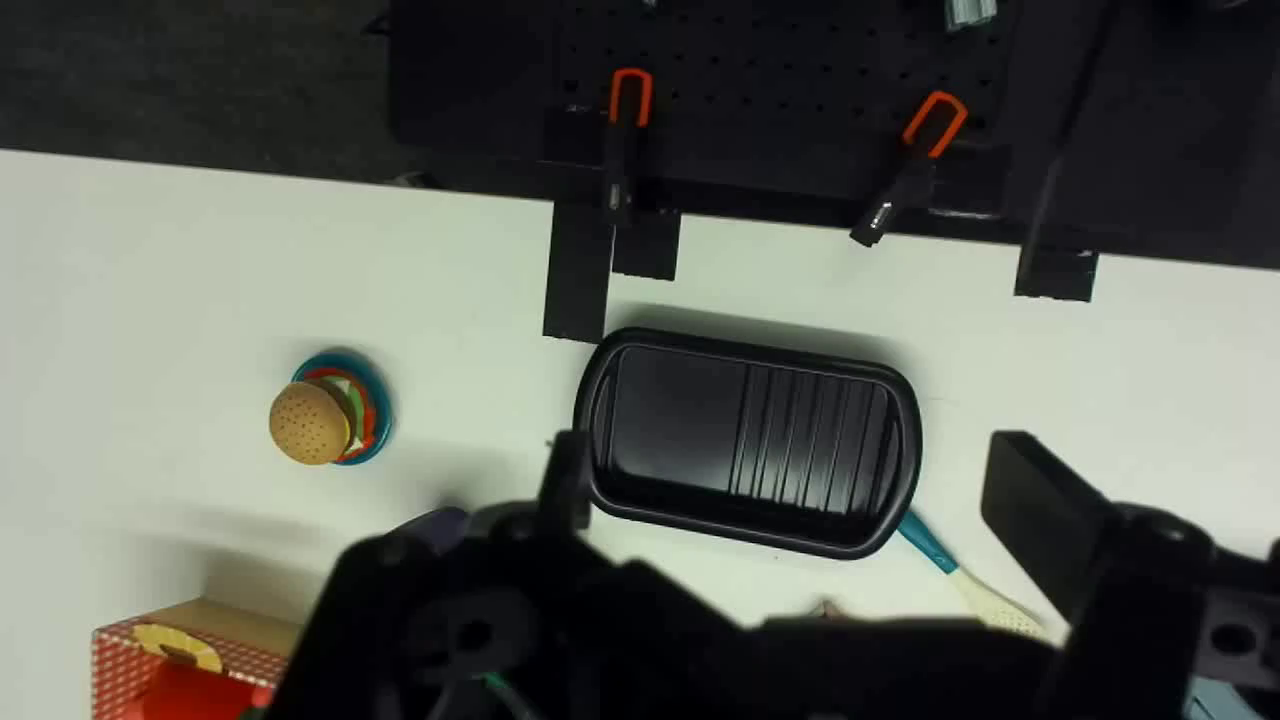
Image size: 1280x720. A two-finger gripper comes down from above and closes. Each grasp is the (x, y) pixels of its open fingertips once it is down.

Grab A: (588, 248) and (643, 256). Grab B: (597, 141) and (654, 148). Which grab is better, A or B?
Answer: B

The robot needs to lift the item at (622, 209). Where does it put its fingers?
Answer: [[597, 146], [654, 152]]

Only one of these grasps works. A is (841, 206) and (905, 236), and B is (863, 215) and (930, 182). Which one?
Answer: A

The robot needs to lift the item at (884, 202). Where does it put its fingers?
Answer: [[887, 114], [910, 231]]

